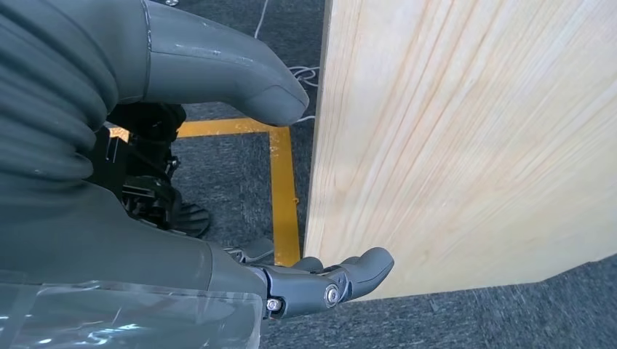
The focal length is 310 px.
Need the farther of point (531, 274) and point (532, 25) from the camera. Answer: point (531, 274)
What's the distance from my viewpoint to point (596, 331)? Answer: 684 mm
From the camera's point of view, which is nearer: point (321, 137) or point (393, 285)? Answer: point (321, 137)
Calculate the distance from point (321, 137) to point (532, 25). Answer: 135 mm
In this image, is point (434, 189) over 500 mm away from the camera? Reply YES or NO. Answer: NO
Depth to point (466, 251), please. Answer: 486 mm
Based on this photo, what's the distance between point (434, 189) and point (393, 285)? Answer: 373 mm
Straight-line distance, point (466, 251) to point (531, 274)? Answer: 309 mm
